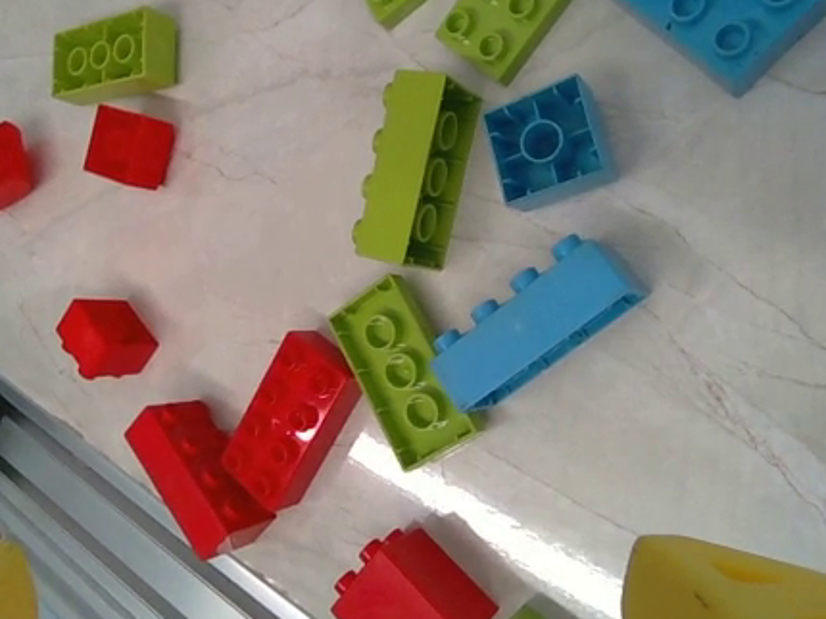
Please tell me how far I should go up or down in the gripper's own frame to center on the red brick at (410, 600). 0.122m down
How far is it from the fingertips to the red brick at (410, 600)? around 0.163m
